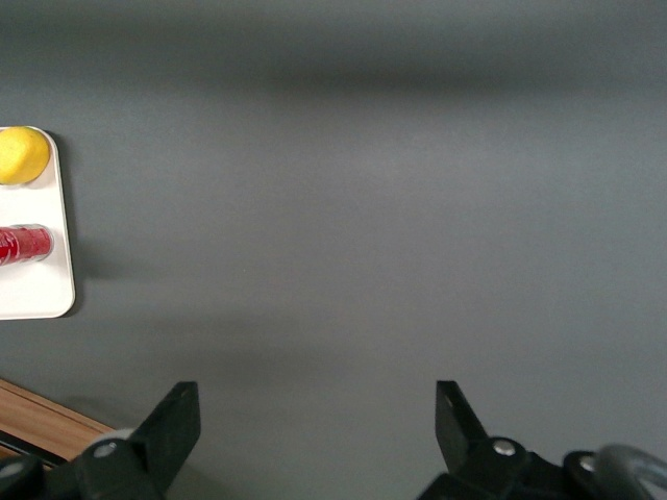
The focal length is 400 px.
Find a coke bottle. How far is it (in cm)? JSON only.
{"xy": [24, 246], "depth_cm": 50.7}
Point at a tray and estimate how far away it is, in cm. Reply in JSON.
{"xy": [43, 297], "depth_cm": 56.7}
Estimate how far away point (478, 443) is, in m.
0.100
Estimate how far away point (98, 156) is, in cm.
55.2
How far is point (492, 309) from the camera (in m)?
0.579
